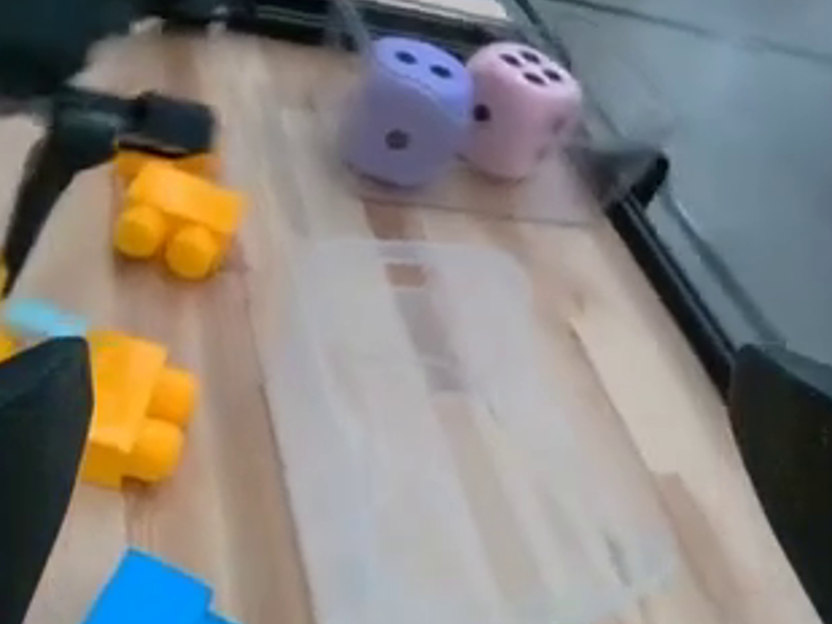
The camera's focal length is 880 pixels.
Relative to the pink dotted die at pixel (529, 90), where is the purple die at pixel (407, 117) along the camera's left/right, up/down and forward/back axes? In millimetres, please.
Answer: 94 mm left, 25 mm down, 41 mm back.
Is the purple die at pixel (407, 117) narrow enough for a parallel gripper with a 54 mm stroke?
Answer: No.
